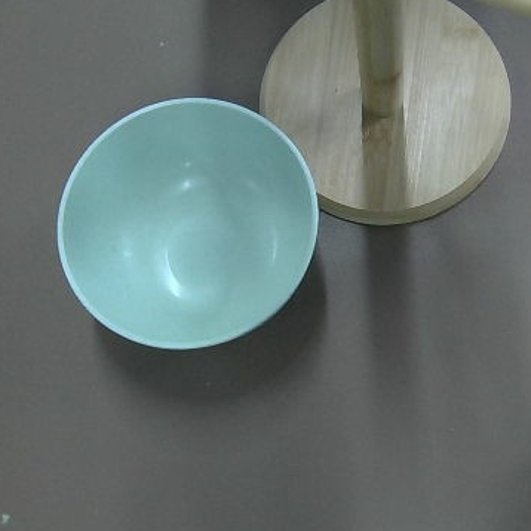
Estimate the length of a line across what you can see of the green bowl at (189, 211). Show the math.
Physical size ≈ 13.4 cm
Opposite edges: (58, 223), (316, 223)
Size in the image = 316 - 58 = 258 px
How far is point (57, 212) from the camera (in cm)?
41.7
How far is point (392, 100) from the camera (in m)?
0.390
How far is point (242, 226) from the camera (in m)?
0.399
